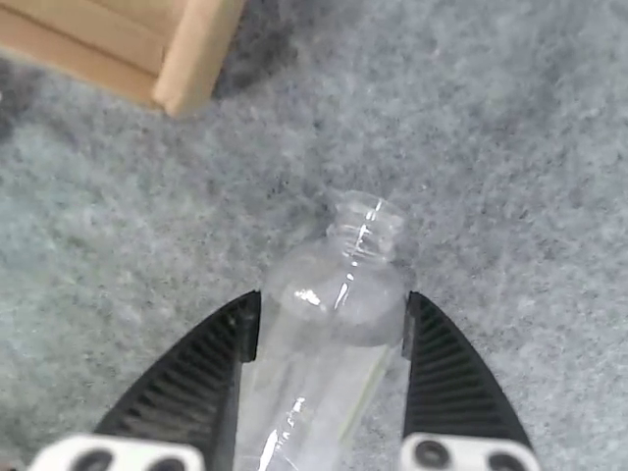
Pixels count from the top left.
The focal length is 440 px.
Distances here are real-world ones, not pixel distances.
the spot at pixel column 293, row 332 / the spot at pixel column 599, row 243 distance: 11.6 cm.
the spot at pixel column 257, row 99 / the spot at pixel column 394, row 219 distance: 5.9 cm.
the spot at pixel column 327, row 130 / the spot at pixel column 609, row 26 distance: 9.5 cm.
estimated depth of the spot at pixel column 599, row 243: 16.3 cm.
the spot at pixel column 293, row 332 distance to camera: 15.1 cm.
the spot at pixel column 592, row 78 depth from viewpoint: 14.3 cm.
